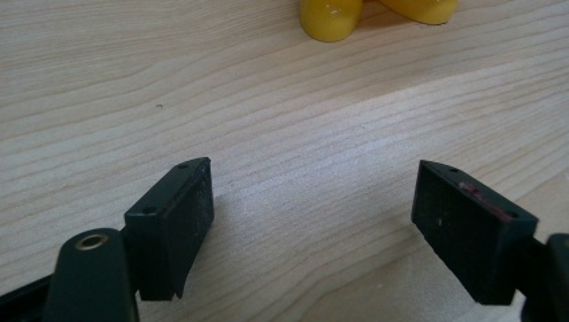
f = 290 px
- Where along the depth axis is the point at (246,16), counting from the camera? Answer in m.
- Its depth is about 0.156m.
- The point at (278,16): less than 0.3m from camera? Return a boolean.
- true
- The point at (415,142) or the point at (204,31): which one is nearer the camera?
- Should be the point at (415,142).
